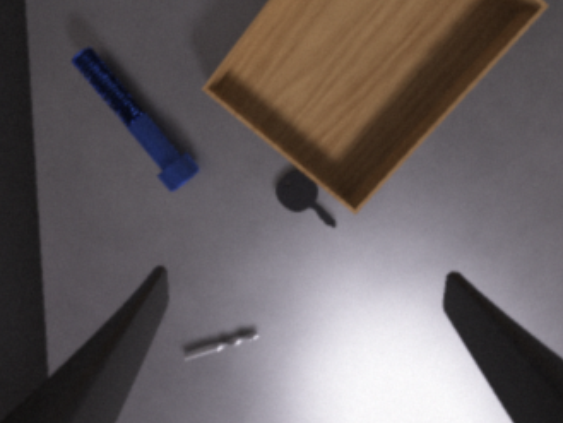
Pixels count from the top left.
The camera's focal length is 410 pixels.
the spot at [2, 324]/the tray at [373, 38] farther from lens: spot at [2, 324]
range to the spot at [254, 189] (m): 0.281
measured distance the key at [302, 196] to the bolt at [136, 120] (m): 0.117
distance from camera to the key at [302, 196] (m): 0.279
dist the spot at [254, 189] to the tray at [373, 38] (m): 0.122
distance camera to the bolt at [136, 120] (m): 0.247
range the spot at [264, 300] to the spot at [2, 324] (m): 1.390
